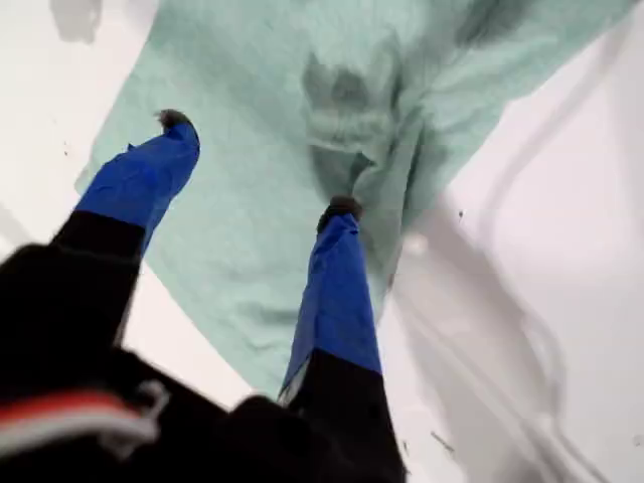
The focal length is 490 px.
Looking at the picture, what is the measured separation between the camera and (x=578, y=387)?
26.2 centimetres

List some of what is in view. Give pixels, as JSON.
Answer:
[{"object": "cloth", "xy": [263, 60]}]

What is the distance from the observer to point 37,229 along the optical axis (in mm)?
432

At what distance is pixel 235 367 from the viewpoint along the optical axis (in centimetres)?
37.1

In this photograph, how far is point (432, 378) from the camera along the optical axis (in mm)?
299

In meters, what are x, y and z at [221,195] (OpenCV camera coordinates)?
(-0.063, -0.030, 0.321)

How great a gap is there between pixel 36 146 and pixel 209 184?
17.8cm

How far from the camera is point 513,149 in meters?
0.239

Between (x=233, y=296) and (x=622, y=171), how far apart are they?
239 mm

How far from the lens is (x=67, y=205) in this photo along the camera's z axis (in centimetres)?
40.4

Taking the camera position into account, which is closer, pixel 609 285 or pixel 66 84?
pixel 609 285

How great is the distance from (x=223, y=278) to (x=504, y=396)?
0.628 ft

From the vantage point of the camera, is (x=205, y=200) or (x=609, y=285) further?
(x=205, y=200)

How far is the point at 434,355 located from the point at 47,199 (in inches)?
13.14

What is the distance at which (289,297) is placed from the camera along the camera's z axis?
322 millimetres

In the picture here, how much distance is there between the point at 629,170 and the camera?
0.224m

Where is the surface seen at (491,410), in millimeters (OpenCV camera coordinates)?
(100, 98, 288)
